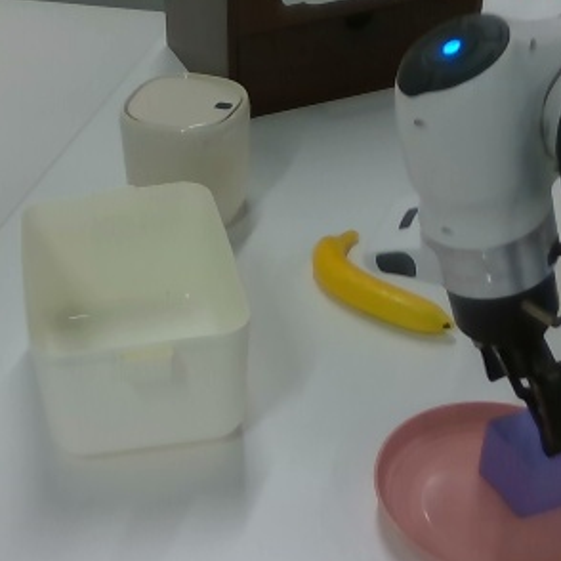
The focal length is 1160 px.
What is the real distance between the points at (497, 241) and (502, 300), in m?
0.06
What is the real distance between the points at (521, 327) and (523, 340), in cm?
1.3
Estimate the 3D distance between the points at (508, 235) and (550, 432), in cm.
16.8
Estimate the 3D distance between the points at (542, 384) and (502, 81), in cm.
23.7
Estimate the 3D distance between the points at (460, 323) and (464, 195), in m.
0.14
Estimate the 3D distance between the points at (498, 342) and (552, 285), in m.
0.05
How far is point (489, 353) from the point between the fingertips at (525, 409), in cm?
5.2
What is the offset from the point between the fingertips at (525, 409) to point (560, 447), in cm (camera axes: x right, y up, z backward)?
1.0, -2.3, 5.0
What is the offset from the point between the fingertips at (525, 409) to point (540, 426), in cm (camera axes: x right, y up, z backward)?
-1.2, -0.5, 7.2
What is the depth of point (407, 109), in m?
0.72
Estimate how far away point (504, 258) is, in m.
0.77
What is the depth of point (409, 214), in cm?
83.4
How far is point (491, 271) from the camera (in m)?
0.78
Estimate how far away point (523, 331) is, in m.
0.82
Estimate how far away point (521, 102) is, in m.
0.70
